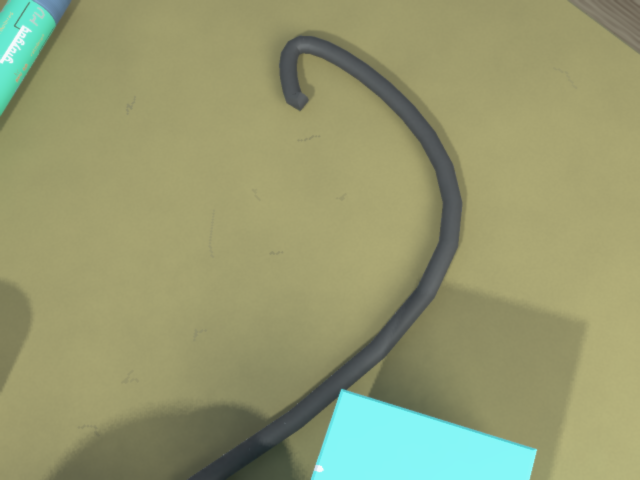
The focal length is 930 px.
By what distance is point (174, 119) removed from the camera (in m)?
0.32

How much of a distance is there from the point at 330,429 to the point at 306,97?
128mm

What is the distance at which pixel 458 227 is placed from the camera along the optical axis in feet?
0.94

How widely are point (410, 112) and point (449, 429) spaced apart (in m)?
0.12

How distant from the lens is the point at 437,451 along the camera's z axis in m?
0.22

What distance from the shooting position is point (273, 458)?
0.27 m

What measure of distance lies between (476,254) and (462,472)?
0.286 ft

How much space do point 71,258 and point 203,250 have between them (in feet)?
0.14

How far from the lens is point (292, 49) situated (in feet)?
1.05

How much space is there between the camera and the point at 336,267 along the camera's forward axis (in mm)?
290

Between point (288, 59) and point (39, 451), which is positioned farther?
point (288, 59)

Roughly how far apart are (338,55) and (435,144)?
1.88 inches

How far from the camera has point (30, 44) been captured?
1.059ft

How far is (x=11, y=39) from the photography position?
0.32 metres

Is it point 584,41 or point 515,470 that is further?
point 584,41

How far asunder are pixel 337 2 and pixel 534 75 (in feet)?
0.24

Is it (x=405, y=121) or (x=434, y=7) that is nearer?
(x=405, y=121)

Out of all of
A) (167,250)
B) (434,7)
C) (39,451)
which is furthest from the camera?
(434,7)

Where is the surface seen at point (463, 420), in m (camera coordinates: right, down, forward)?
(0.041, 0.052, 0.267)

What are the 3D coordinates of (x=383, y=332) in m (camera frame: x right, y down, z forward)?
(0.019, 0.027, 0.274)

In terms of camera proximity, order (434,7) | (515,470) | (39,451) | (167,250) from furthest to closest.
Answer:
(434,7), (167,250), (39,451), (515,470)

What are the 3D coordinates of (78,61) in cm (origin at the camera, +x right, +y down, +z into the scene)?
(-8.6, -6.4, 33.3)

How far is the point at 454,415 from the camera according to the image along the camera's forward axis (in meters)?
0.27
